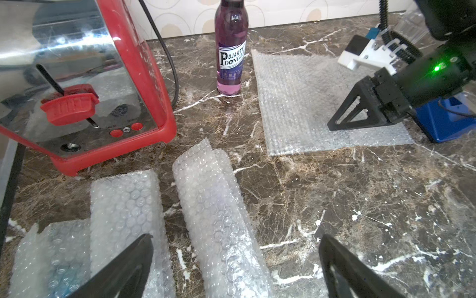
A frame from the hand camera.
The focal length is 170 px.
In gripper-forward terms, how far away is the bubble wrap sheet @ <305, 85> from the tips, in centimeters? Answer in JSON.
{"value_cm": 34.6}
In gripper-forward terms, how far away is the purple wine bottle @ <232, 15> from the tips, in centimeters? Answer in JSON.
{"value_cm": 22.8}
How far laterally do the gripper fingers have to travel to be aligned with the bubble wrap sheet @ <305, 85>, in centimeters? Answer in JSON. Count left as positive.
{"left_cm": -16.2}
